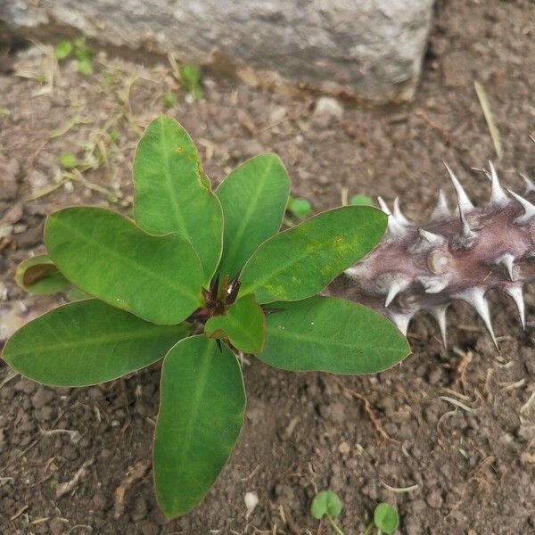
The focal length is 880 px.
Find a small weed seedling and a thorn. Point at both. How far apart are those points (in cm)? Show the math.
Small weed seedling: at (187, 77), depth ≈ 42.8 cm
Thorn: at (479, 307), depth ≈ 31.9 cm
Gap across the image ≈ 15.8 cm
Depth gap = 42.8 - 31.9 = 10.9 cm
Distance = sqrt(gap across the image^2 + depth gap^2) = sqrt(15.8^2 + 10.9^2) = 19.2 cm
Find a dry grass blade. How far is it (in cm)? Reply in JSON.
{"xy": [489, 119], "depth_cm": 42.8}
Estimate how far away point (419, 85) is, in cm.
43.8
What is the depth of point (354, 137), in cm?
42.5
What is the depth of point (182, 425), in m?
0.300
